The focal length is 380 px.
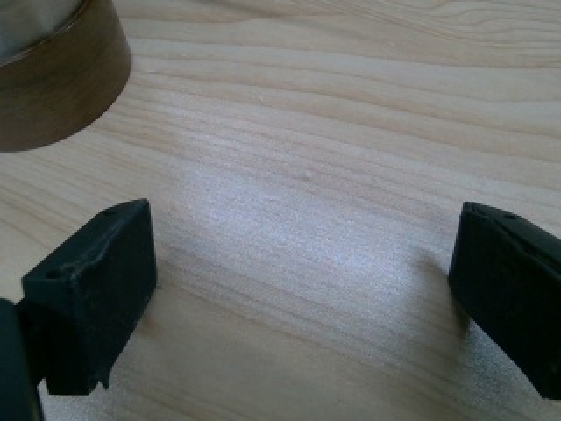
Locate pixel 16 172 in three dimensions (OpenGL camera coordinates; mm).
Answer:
(-82, 12, -115)

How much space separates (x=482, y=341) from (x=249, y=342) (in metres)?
0.058

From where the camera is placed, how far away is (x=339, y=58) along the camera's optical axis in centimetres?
14.0

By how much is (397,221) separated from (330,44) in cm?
7.5

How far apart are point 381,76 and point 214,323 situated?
0.102 meters

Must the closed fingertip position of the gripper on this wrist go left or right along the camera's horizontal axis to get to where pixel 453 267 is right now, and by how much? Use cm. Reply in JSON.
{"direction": "right", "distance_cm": 3.6}

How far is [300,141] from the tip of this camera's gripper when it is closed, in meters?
0.032

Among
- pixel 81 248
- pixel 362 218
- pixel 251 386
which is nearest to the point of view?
pixel 81 248

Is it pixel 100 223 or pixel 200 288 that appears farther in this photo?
pixel 200 288

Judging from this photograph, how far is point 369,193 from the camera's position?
11.4 cm

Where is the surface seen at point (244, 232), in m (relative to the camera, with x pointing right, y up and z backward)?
(-0.010, -0.006, -0.108)

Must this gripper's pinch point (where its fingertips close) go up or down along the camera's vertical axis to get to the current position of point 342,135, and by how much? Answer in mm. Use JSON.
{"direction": "up", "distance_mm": 33}

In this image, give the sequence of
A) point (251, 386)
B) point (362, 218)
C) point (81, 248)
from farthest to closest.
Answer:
point (362, 218) → point (251, 386) → point (81, 248)

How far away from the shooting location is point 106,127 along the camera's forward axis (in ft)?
0.405

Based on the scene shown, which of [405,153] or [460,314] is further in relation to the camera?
[405,153]

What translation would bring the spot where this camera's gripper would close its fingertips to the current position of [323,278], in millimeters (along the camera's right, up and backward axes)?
(6, -9, 10)

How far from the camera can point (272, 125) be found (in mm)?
125

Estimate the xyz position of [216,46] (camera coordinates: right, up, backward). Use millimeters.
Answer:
(-24, 61, -142)

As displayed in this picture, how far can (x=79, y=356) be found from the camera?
0.203 ft

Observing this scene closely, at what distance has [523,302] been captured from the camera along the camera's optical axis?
0.236ft

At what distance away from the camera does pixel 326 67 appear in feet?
0.453

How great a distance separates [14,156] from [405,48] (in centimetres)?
14.1

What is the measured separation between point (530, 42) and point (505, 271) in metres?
0.116

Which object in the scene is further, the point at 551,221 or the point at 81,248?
the point at 551,221

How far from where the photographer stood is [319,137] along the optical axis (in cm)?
12.4

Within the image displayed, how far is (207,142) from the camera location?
4.79 inches

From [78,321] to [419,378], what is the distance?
0.076 meters
